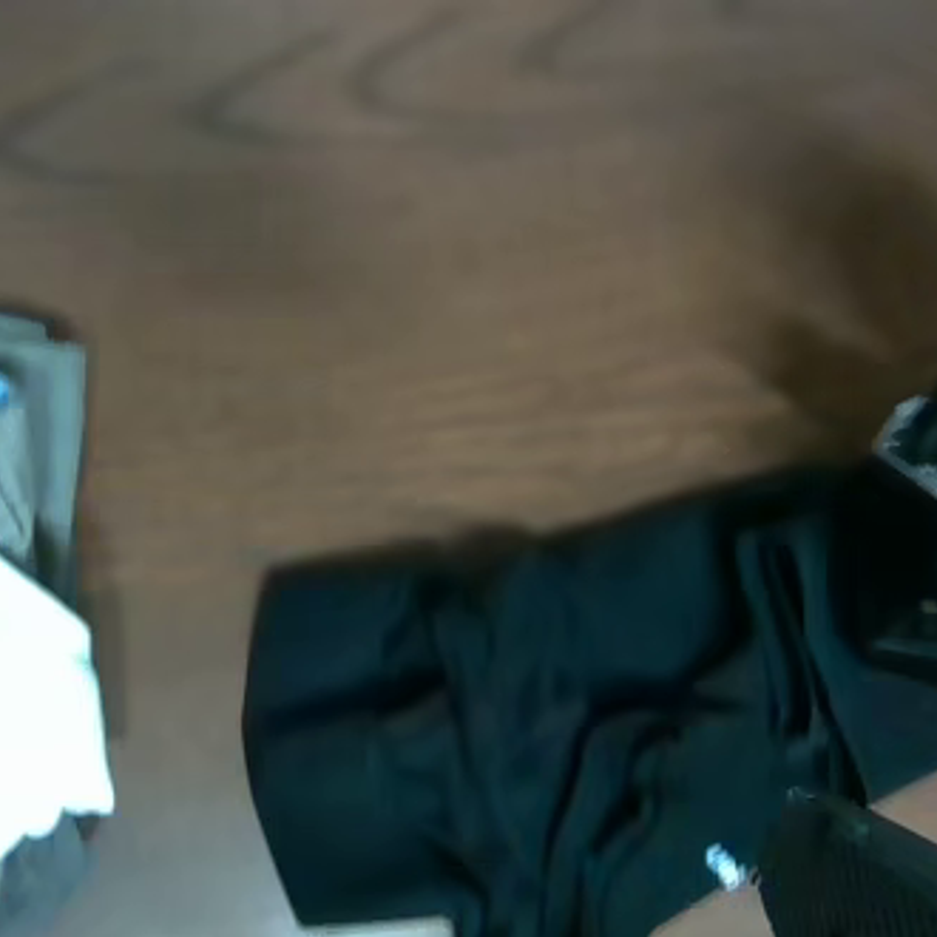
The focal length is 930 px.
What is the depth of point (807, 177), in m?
0.544
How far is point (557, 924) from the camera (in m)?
0.432
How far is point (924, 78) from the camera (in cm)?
56.7
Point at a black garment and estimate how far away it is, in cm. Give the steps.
Pixel: (543, 722)
Endpoints: (604, 528), (678, 913)
Size in pixels = √((678 - 604)² + (913 - 528)²) = 392 px
Physical size ≈ 19.3 cm
Depth = focal length · physical size / size in pixels = 930 · 19.3 / 392 = 45.8 cm
